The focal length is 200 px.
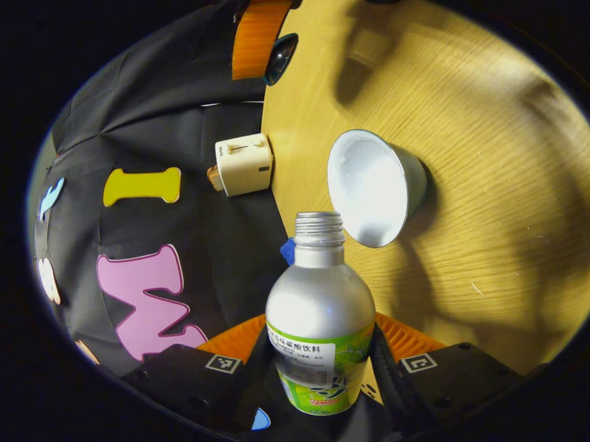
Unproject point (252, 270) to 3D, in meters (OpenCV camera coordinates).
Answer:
(-0.110, 0.139, 0.471)

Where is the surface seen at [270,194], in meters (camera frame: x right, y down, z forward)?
(-0.076, -0.093, 0.593)

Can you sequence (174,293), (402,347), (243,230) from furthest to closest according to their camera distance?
1. (243,230)
2. (174,293)
3. (402,347)

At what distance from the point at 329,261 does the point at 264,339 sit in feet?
0.206

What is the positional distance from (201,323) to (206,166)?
20.67 inches

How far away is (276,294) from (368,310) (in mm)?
44

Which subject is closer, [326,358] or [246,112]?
[326,358]

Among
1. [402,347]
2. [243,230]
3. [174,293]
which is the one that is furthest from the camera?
[243,230]

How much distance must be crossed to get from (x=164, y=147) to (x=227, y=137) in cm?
23.5

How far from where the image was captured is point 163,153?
514mm

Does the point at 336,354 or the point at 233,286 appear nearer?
the point at 336,354

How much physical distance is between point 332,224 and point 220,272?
432mm

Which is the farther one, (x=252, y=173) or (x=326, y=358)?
(x=252, y=173)

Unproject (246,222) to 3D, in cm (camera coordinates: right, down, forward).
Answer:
(-13.7, 0.5, 53.5)

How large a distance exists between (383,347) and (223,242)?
18.67 inches

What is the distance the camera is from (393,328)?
87mm

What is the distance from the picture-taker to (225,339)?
0.084 meters

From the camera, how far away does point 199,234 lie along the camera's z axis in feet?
1.572

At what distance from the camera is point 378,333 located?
85 mm

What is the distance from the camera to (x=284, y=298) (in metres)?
0.081

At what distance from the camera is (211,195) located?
54.3 cm

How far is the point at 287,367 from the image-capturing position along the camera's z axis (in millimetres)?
77

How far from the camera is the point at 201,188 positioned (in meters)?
0.547
